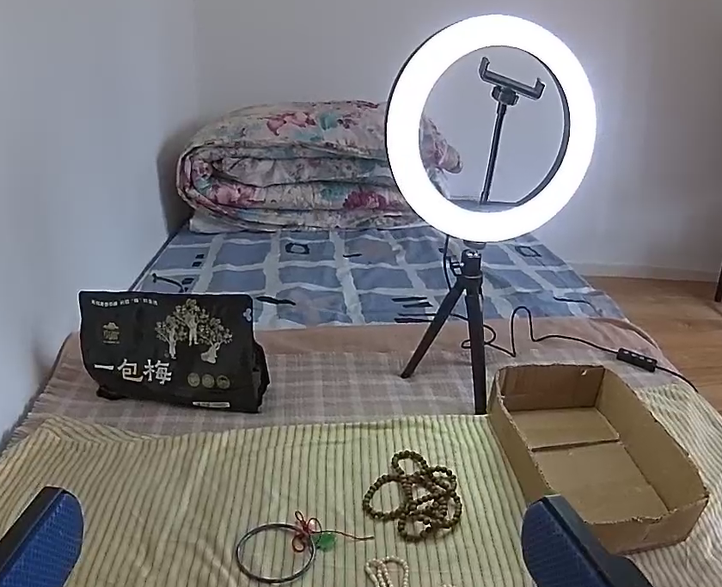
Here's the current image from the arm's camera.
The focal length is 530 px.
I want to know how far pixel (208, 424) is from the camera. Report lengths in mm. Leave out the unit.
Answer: 599
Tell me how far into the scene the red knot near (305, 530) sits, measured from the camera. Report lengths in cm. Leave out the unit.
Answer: 45.1
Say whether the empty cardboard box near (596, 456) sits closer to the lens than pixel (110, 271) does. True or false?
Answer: true
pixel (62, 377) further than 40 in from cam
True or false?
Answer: false
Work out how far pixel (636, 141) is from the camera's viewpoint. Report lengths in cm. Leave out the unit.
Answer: 188.4
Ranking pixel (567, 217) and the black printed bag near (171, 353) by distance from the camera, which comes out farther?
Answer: pixel (567, 217)
